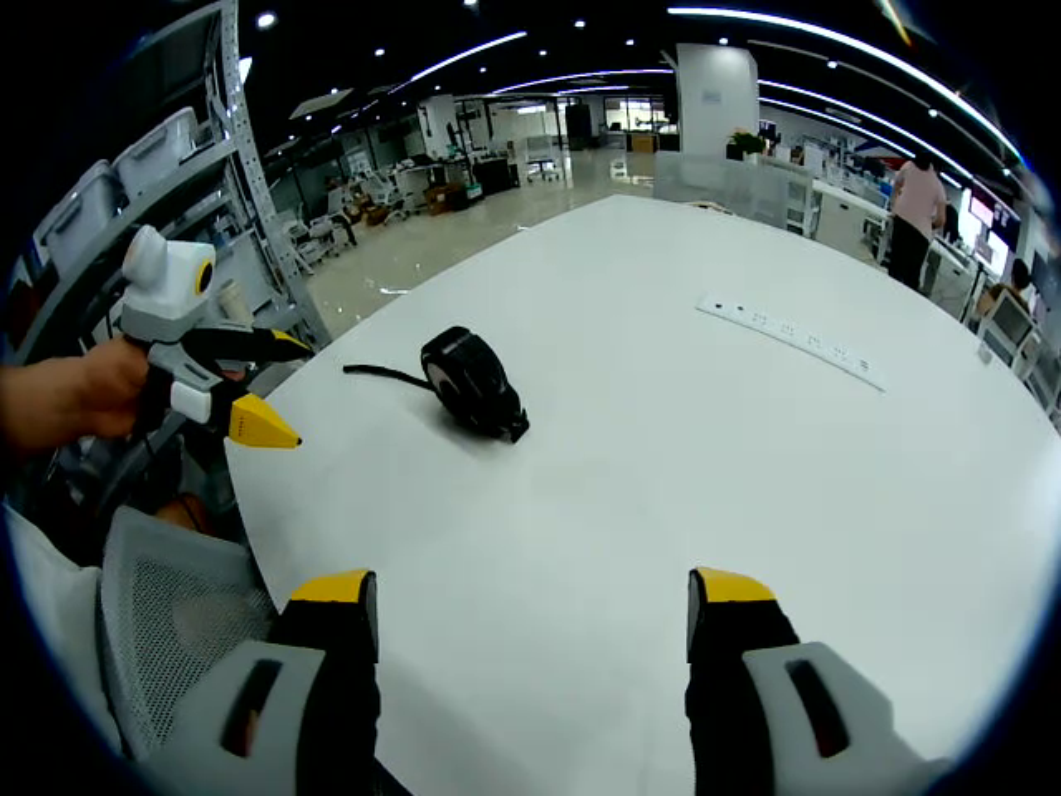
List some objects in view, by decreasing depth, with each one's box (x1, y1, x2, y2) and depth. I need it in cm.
1. white ruler: [696, 295, 885, 391], 33.1 cm
2. black tape measure: [343, 327, 529, 443], 27.4 cm

